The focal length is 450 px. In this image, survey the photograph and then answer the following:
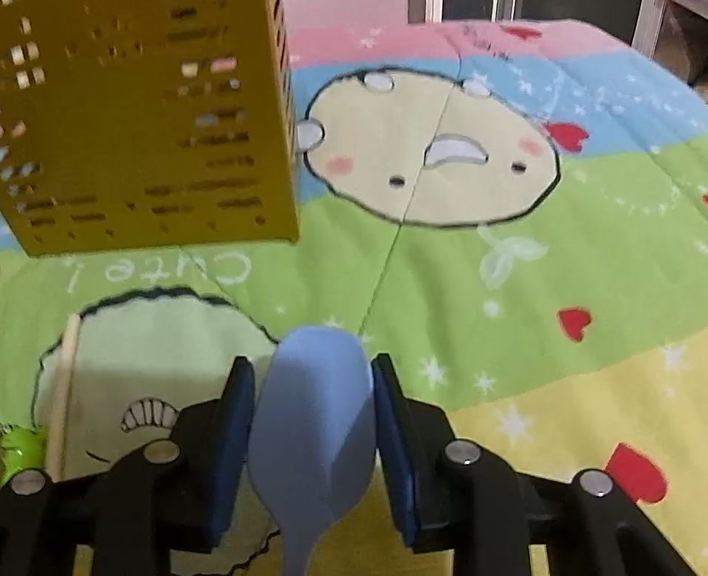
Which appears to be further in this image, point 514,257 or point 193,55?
point 514,257

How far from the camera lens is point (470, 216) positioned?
0.197 m

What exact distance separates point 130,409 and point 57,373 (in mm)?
40

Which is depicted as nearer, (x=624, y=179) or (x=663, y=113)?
(x=624, y=179)

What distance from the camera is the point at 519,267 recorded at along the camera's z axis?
0.179 m

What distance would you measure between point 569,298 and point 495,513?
126mm

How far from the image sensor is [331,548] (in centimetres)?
12.1

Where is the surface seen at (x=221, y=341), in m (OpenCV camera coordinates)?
(-0.050, 0.021, 0.165)

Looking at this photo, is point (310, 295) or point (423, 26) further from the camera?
point (423, 26)

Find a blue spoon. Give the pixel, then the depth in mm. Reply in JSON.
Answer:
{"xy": [312, 429], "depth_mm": 101}

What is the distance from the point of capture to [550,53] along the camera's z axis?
299 mm

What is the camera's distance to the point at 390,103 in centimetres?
25.2

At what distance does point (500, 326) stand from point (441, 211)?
0.064 metres

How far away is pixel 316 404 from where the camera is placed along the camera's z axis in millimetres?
105

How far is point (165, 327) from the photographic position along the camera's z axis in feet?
0.550

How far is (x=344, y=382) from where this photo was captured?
0.109m

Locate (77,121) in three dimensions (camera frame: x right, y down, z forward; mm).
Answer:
(-106, -63, 143)

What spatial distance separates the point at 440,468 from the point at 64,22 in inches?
6.71
